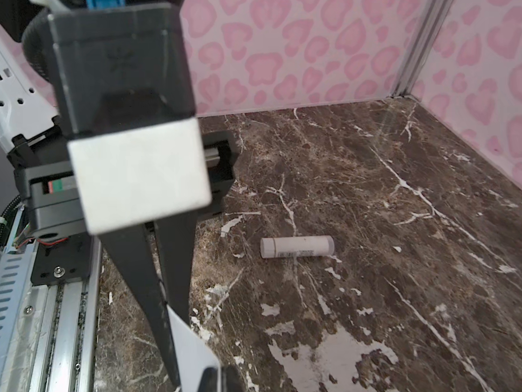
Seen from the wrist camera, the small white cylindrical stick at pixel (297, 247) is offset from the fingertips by 4.4 inches right.
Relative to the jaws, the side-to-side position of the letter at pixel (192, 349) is 0.4 inches left.
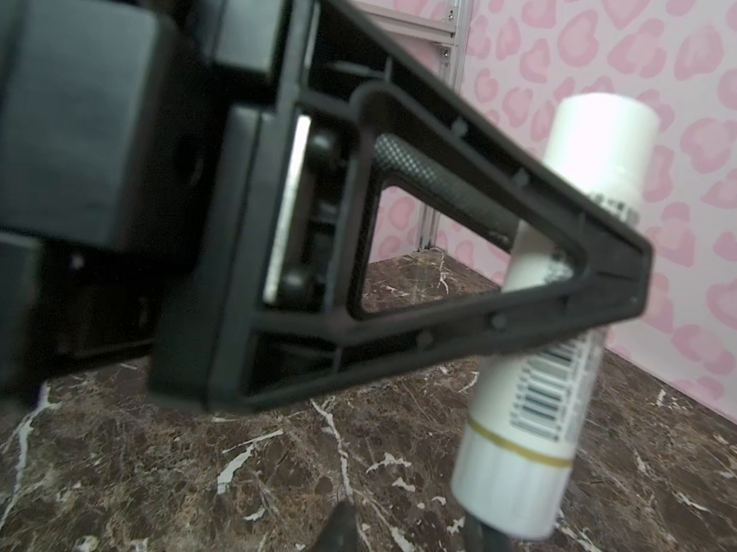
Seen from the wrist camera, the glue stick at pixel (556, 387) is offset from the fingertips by 1.2 inches right.
